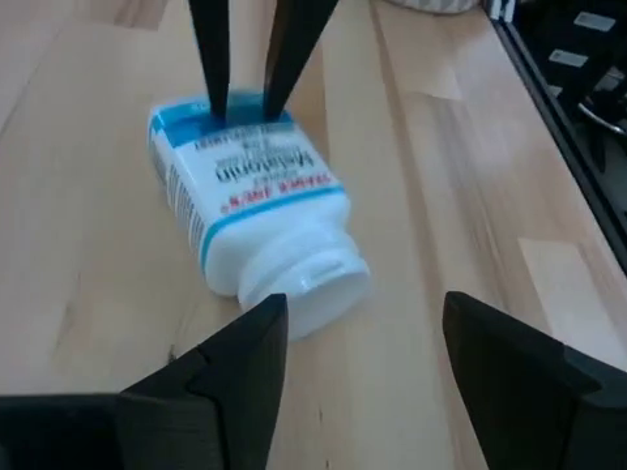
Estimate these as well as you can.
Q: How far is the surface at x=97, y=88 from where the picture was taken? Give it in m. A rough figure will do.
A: About 0.19 meters from the camera.
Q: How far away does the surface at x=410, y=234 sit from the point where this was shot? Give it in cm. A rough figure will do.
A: It's 18 centimeters away.
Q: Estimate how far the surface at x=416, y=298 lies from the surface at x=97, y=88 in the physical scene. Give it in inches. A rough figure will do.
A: About 7 inches apart.
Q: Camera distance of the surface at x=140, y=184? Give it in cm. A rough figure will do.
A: It's about 17 centimeters away.
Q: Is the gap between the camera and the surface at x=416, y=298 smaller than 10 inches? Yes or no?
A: Yes
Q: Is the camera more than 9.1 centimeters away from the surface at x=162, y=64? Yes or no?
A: Yes
